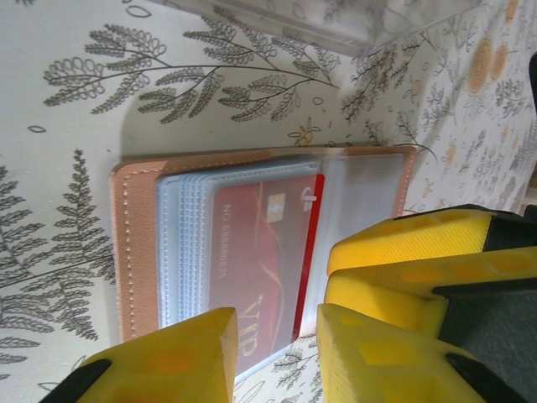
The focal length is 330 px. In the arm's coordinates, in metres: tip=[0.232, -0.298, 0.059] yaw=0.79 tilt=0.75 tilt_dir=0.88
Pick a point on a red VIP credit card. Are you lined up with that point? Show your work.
Red VIP credit card: pixel (262, 217)
Spot straight below the gripper: (221, 279)
Error right in the picture ≈ 0.019 m
Error up in the picture ≈ 0.018 m
Picture right, in the arm's axes = (cos(yaw), sin(yaw)) = (cos(0.79), sin(0.79)) = (0.704, 0.710)
Picture up, in the arm's axes = (-sin(yaw), cos(yaw)) = (-0.710, 0.704)
Move = error right · picture right + error up · picture up = 0.019 · (0.704, 0.710) + 0.018 · (-0.710, 0.704) = (0.001, 0.026) m
Target = tip + move = (0.232, -0.298) + (0.001, 0.026) = (0.233, -0.272) m
Length of the move = √(0.001² + 0.026²) = 0.026 m
Lined up (within 0.02 m)? 0.026 ≥ 0.02, so no
